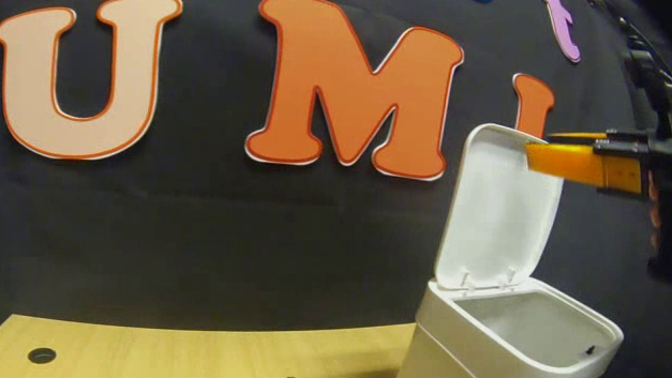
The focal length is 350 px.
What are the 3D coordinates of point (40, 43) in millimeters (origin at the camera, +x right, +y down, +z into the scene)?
(-397, -280, 328)

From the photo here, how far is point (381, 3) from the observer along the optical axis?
49.0 cm

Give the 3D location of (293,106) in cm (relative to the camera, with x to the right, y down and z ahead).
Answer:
(-5.5, -13.6, 48.5)

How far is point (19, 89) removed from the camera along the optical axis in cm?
33.1

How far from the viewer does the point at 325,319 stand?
622 mm

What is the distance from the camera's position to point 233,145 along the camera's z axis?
47.3 cm

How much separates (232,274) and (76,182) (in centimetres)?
30.5

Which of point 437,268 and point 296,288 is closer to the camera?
point 437,268

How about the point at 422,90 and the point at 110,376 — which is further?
the point at 422,90

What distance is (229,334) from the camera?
56.0 centimetres

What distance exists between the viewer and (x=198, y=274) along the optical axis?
0.51 meters

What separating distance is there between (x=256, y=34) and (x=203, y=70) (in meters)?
0.10

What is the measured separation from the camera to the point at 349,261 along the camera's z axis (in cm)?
59.8

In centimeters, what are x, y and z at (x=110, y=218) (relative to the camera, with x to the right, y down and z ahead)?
(-33.5, 4.5, 43.3)

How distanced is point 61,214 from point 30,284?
0.595 feet

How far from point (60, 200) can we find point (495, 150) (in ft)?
1.93

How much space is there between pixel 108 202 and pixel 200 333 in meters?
0.32

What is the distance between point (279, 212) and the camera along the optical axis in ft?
1.73

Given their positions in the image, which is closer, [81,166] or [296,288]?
[81,166]

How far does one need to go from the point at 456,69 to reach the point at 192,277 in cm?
61.8

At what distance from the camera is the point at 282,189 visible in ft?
1.70
